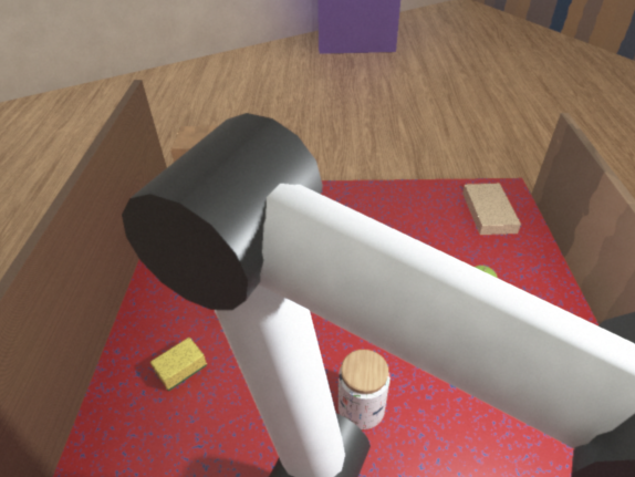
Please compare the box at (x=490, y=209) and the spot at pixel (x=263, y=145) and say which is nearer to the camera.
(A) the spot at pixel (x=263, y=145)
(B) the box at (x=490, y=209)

A

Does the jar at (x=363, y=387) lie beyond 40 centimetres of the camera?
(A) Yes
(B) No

A

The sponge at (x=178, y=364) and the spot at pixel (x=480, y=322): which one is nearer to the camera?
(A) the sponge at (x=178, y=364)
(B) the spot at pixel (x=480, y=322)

B

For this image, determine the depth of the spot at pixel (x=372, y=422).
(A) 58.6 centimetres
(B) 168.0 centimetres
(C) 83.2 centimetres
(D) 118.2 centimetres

C

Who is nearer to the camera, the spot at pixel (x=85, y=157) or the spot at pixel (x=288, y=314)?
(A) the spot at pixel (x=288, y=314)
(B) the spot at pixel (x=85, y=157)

A

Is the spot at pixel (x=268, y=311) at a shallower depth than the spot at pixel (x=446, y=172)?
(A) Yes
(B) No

A

